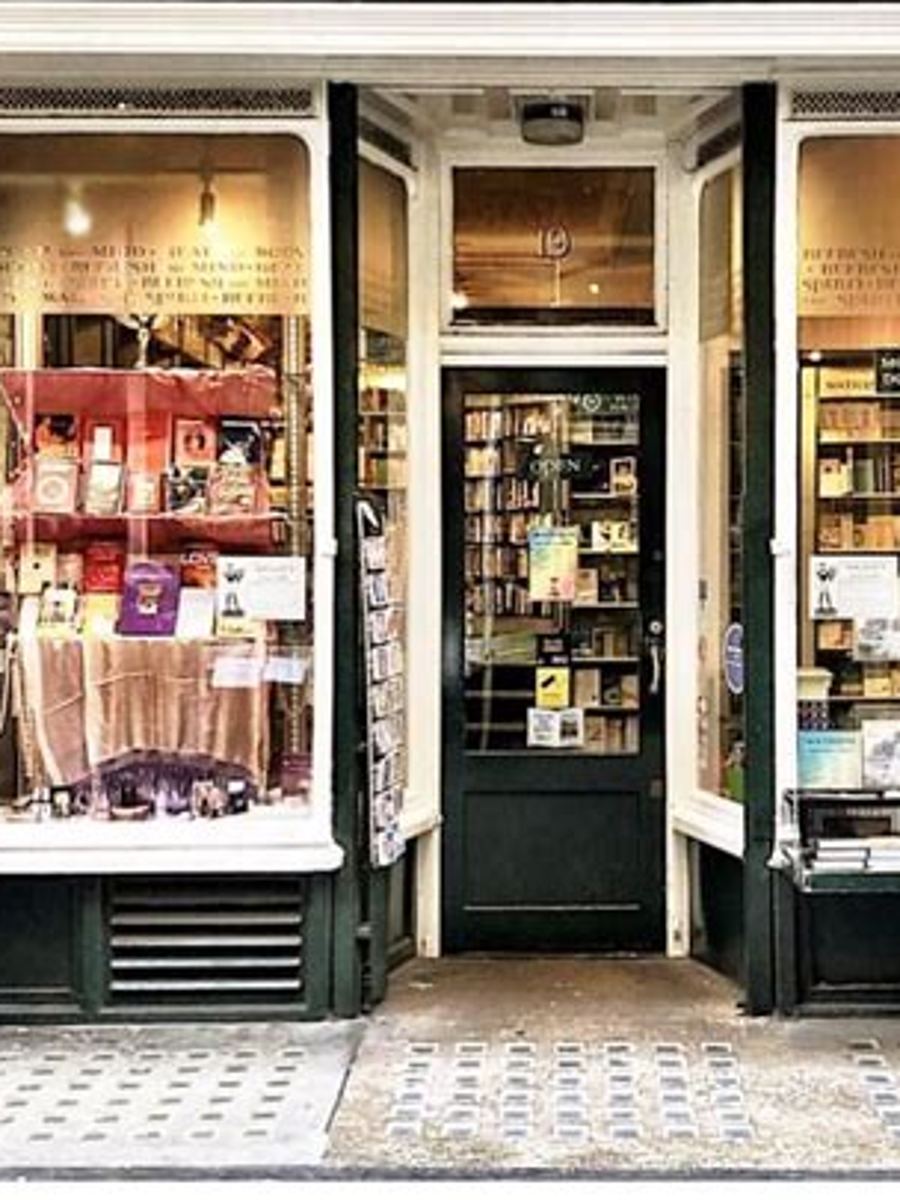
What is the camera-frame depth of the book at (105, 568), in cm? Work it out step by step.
Edges: (103, 542), (103, 594)
Physical span across the line of sight ≈ 19.4 cm
Span in the image = 594 − 542 = 52 px
Focal length ≈ 1910 px
Depth = focal length × physical span ÷ span in the image = 1910 × 19.4 ÷ 52 = 712.6 cm
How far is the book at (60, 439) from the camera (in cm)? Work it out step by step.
Edges: (34, 437), (80, 437)
Physical span across the line of sight ≈ 17.2 cm
Span in the image = 80 − 34 = 46 px
Depth = focal length × physical span ÷ span in the image = 1910 × 17.2 ÷ 46 = 714.2 cm
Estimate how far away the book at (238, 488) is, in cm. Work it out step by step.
Edges: (207, 488), (269, 488)
Physical span across the line of sight ≈ 23.2 cm
Span in the image = 269 − 207 = 62 px
Depth = focal length × physical span ÷ span in the image = 1910 × 23.2 ÷ 62 = 714.7 cm
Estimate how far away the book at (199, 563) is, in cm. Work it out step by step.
Edges: (199, 544), (199, 588)
Physical span across the line of sight ≈ 16.4 cm
Span in the image = 588 − 544 = 44 px
Depth = focal length × physical span ÷ span in the image = 1910 × 16.4 ÷ 44 = 711.9 cm
